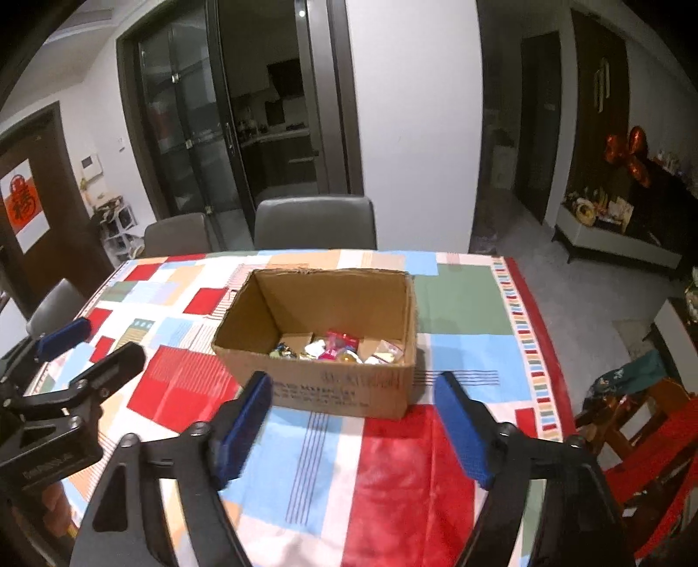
Looking through the camera, the open brown cardboard box at (332, 393) is about 11.9 in away.
In the depth comparison of the patchwork-patterned tablecloth at (183, 393) and the surface at (221, 89), the closer one is the patchwork-patterned tablecloth at (183, 393).
Relative to the camera, the surface at (525, 196) is deeper than the surface at (357, 468) by 86.4 in.
The direct distance between the patchwork-patterned tablecloth at (183, 393) and the open brown cardboard box at (332, 393) works out to 11.9 in.
